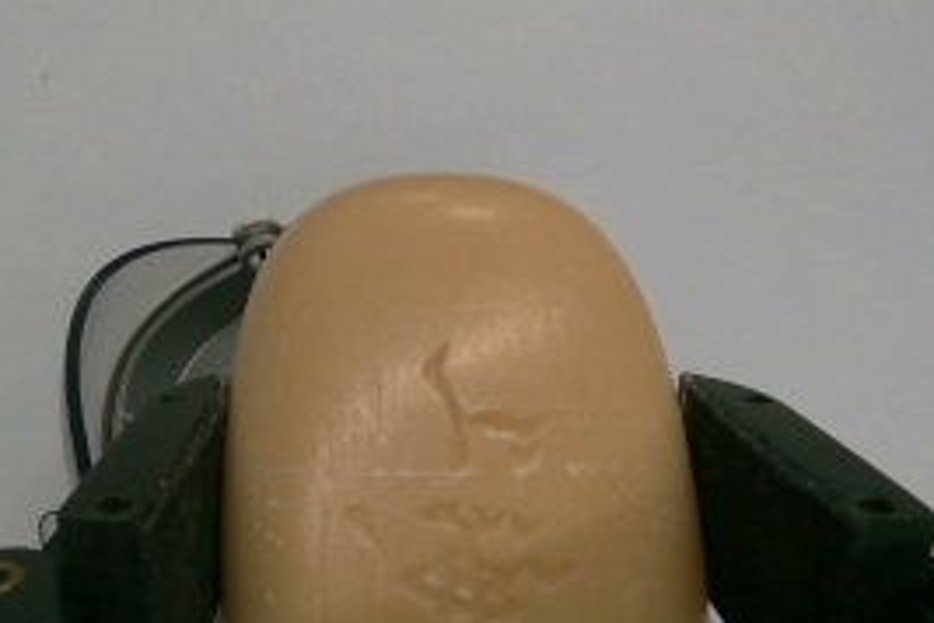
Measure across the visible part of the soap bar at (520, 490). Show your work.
Physical span ≈ 5.1 cm
Opposite edges: (225, 490), (690, 490)
Apparent span = 690 - 225 = 465 px
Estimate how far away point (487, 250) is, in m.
0.089
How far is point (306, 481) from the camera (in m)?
0.079
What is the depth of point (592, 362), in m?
0.085
